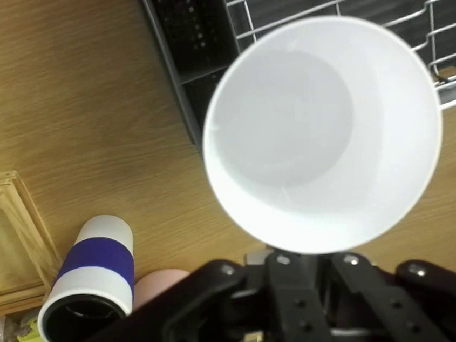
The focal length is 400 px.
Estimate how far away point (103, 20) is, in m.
0.41
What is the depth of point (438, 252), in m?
0.63
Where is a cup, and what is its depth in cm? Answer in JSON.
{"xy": [89, 299], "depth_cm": 37.5}
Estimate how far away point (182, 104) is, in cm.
30.7
